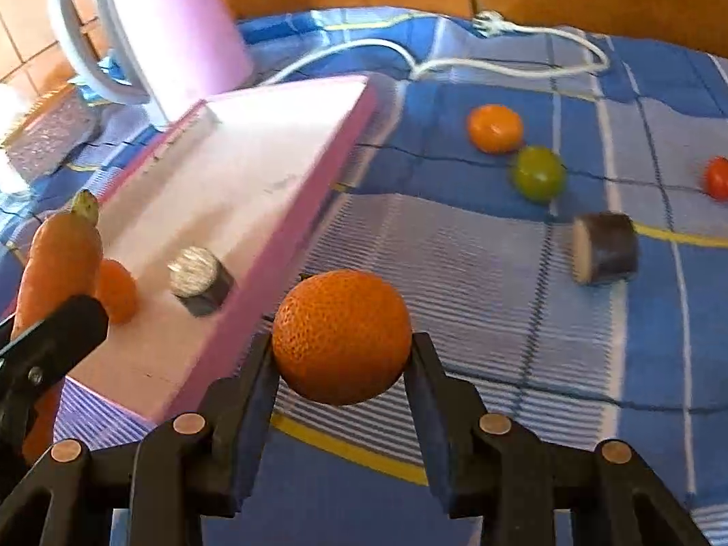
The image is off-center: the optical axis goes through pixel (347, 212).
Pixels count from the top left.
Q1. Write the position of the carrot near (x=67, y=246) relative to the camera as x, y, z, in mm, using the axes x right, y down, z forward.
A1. (-99, 6, 130)

